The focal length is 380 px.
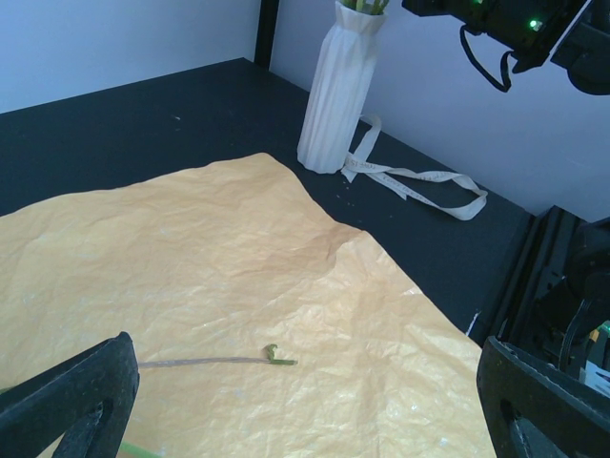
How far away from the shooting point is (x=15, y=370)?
0.311 metres

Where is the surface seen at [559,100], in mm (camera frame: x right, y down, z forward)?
(421, -219, 619)

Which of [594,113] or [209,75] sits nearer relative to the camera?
[594,113]

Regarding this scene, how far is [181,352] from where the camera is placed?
353 mm

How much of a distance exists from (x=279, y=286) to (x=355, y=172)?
11.30 inches

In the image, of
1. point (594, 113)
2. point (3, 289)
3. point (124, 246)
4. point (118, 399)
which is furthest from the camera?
point (594, 113)

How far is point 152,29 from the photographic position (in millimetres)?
665

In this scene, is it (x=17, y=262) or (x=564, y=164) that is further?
(x=564, y=164)

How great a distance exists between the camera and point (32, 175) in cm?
47.3

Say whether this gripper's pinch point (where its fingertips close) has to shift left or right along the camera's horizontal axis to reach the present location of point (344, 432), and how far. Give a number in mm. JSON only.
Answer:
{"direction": "right", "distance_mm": 33}

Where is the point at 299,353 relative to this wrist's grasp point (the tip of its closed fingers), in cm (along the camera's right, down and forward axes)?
(-0.8, 9.0, 28.3)

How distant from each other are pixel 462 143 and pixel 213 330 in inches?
24.10

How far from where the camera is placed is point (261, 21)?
2.823 feet

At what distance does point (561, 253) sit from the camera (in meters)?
0.596

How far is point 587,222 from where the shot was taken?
26.83 inches

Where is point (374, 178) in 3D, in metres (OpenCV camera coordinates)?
(0.114, -0.089, 0.635)

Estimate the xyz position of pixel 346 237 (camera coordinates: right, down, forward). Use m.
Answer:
(0.052, 0.007, 0.491)

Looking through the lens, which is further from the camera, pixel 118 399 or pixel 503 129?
pixel 503 129

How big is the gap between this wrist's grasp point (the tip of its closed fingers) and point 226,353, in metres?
0.290

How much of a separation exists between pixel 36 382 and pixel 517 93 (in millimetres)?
763

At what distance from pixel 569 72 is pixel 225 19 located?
691 mm

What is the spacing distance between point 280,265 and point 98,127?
37.5 cm

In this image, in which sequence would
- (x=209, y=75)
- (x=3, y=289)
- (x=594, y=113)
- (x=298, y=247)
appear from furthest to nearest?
1. (x=209, y=75)
2. (x=594, y=113)
3. (x=298, y=247)
4. (x=3, y=289)

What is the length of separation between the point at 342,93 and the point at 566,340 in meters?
0.418

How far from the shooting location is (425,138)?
30.81 inches

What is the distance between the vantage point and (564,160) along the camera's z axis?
65.5cm

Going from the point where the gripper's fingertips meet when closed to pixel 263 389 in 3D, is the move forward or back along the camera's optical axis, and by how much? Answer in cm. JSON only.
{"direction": "forward", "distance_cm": 25.0}
